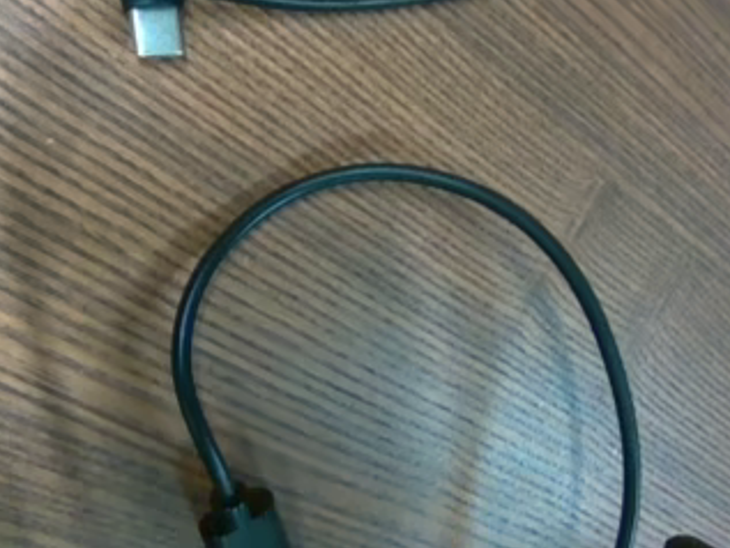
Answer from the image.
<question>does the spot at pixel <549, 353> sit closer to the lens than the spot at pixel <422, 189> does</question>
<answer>no</answer>
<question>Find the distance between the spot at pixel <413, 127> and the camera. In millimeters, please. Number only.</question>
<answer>152</answer>
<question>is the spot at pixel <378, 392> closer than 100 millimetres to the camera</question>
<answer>no</answer>
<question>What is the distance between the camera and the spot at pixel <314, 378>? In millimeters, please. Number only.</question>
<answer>151</answer>
